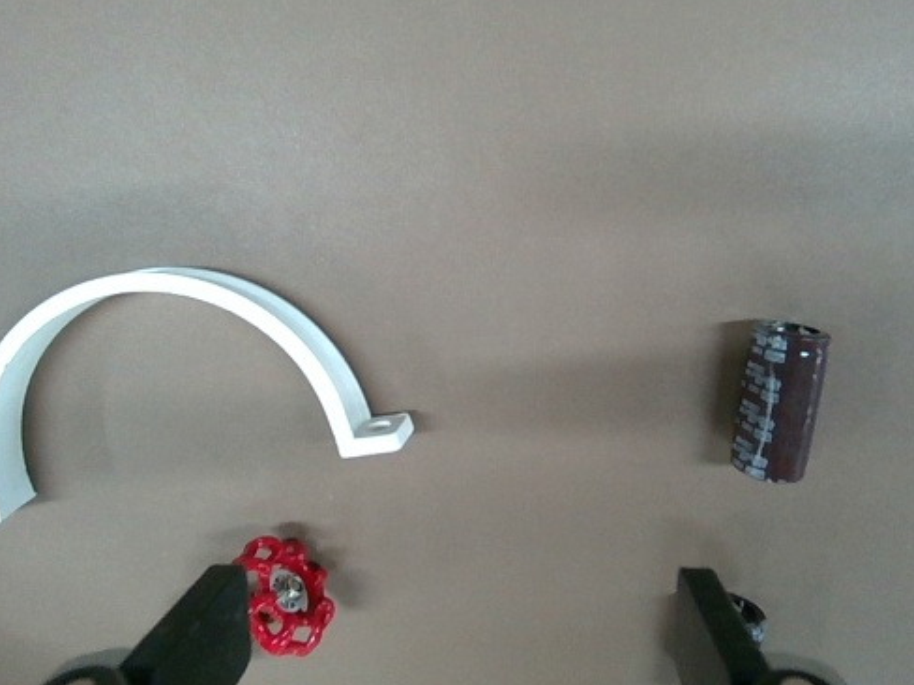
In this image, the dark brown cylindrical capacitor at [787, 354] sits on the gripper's right.
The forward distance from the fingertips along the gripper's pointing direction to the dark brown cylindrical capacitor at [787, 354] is 12.1 centimeters.
